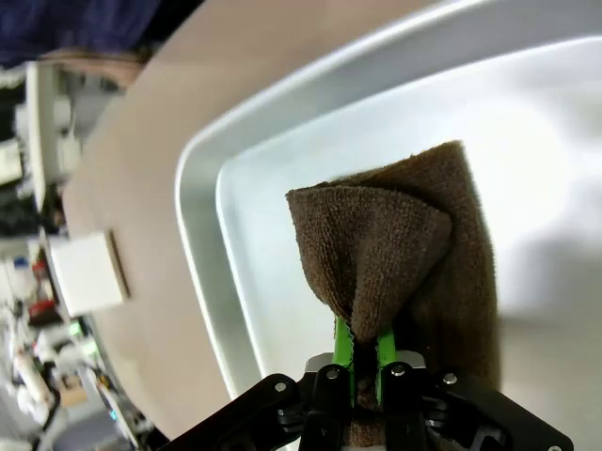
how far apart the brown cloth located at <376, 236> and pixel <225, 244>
Estimated: 14.6 centimetres.

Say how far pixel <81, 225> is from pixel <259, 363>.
approx 56.3 centimetres

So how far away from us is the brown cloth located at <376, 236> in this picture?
About 11.9 centimetres.

